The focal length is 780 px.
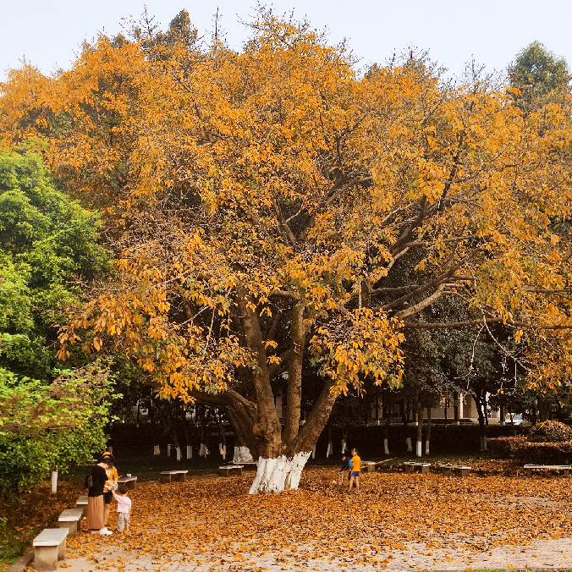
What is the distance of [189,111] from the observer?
18641mm

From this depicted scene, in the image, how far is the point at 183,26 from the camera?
78.8 feet

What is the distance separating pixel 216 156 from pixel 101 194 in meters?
5.41

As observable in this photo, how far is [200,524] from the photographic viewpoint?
14711mm

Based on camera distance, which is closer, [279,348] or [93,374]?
[93,374]

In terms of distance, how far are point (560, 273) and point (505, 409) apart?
16.8 metres

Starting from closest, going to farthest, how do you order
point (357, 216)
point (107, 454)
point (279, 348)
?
point (107, 454) < point (357, 216) < point (279, 348)

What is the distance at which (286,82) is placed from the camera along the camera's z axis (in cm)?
1930

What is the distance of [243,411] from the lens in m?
20.1

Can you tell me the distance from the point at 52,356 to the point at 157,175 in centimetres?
448

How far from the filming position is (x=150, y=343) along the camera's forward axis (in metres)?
15.3

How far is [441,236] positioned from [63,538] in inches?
385

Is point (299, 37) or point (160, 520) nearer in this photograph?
point (160, 520)

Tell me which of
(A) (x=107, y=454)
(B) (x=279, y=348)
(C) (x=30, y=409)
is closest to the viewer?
(C) (x=30, y=409)

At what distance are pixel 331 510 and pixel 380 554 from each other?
494cm

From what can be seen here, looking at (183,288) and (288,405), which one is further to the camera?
(288,405)

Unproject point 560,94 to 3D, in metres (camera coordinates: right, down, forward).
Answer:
(10.46, -7.30, 29.62)

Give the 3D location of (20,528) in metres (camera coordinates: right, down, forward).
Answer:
(-5.04, 4.61, 14.78)

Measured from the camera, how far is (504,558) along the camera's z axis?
1059cm

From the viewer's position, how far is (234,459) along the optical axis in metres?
29.8

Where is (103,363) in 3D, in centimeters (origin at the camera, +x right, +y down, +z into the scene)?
(-393, 167, 1678)

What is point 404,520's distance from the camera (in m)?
14.4

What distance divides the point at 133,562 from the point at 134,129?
12.7 meters
